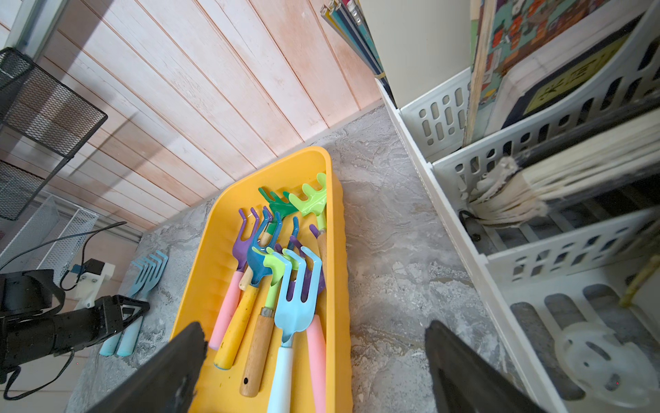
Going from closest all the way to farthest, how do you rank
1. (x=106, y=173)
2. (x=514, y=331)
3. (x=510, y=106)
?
(x=514, y=331), (x=510, y=106), (x=106, y=173)

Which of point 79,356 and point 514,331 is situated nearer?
point 514,331

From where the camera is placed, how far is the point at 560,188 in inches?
3.94

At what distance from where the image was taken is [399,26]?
0.654 feet

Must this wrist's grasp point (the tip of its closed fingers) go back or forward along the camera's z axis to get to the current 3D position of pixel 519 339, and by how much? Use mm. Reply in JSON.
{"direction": "forward", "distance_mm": 22}

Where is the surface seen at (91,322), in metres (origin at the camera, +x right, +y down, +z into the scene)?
(-0.397, 0.195, 0.405)

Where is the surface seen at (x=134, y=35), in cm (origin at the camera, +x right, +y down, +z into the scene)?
(-29.2, -25.1, 36.8)

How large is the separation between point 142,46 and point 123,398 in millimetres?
493

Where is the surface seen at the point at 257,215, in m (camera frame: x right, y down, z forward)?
(-0.110, 0.020, 0.423)

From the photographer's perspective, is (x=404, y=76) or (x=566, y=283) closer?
(x=566, y=283)

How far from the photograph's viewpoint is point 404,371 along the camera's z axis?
213mm

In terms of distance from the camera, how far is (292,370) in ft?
0.857

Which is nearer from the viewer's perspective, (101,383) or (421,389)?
(421,389)

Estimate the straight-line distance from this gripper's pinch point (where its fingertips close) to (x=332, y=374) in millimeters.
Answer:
107

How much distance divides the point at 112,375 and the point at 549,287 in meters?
0.755

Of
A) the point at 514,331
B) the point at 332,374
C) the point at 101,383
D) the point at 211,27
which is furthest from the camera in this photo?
the point at 101,383

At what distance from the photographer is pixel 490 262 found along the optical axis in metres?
0.144

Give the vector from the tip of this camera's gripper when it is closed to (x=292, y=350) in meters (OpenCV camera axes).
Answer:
(-0.029, 0.101, 0.161)

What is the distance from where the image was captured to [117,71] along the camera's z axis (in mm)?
408

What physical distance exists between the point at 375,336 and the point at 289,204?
225 millimetres

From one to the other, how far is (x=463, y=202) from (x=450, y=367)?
197mm

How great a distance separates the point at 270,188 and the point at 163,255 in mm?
424

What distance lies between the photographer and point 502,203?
0.489 ft

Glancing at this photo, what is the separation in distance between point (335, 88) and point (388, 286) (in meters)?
0.338

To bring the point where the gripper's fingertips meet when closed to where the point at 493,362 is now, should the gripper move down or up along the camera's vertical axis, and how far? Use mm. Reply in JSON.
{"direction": "down", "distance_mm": 67}

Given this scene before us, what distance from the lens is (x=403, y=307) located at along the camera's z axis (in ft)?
0.781

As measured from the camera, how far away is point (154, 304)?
1.733 ft
